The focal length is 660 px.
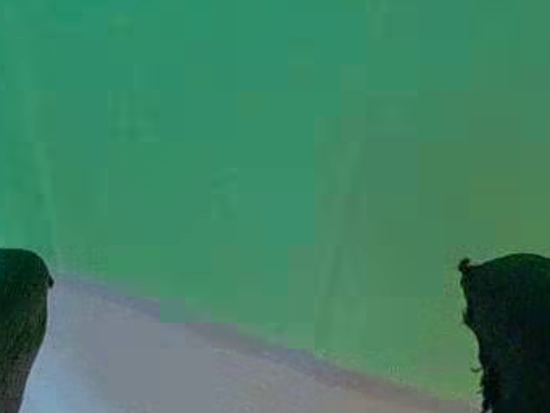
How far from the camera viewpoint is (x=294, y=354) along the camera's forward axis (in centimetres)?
28.0

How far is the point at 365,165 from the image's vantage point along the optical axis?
0.652 ft

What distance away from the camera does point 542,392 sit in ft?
0.277

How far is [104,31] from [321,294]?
0.120m

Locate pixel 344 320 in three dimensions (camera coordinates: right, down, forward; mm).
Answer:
(26, 43, 249)

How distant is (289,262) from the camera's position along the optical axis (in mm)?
239

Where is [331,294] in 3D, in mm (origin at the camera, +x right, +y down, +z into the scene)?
(20, 32, 242)

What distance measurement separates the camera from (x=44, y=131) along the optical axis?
0.240 metres

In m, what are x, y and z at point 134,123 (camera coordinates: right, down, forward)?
(-0.048, -0.029, 0.221)

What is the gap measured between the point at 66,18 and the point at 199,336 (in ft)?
0.514

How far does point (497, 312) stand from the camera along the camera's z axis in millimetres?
96

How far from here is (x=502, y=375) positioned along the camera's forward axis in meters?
0.096

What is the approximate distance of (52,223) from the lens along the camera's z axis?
0.912 ft

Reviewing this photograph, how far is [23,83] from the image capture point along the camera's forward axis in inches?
8.92

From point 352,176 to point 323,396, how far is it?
13.1 cm
